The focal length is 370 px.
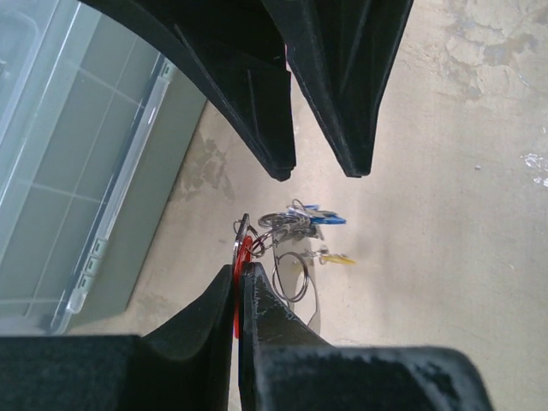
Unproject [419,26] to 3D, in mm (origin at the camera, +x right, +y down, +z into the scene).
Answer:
(164, -203, 420)

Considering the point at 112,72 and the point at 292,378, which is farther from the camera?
the point at 112,72

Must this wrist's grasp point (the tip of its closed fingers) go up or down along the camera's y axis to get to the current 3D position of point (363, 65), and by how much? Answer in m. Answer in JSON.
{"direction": "up", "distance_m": 0.079}

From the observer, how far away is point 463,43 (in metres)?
0.400

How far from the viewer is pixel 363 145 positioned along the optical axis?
147 millimetres

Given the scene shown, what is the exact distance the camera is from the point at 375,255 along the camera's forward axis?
0.390 meters

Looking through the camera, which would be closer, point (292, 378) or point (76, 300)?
point (292, 378)

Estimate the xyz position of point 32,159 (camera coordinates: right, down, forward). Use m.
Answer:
(-0.213, -0.040, 0.315)

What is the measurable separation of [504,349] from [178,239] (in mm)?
374

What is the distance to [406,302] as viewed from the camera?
0.371 meters

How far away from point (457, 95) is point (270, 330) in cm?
39.2

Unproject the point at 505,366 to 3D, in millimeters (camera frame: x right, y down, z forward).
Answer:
(209, 145, 333)

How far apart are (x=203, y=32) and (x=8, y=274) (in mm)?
302

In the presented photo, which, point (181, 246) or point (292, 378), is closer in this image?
point (292, 378)

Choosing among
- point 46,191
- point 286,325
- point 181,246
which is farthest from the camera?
point 181,246

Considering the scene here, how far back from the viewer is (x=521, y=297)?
1.113ft

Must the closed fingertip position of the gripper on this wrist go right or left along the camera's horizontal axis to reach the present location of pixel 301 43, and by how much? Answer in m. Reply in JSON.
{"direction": "right", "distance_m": 0.021}

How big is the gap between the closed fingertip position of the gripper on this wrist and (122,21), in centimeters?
11.3

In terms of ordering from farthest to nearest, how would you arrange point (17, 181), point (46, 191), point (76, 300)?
1. point (76, 300)
2. point (46, 191)
3. point (17, 181)

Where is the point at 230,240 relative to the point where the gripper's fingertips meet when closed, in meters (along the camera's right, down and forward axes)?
(-0.041, 0.017, 0.304)

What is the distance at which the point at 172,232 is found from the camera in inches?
19.03

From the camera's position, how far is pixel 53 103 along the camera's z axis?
0.315 meters

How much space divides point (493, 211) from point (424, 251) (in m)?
0.074

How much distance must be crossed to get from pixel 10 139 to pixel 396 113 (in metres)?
0.379

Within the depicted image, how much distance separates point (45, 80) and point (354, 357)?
14.26 inches

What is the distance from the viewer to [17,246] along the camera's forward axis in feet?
1.061

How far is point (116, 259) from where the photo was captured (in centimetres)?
42.2
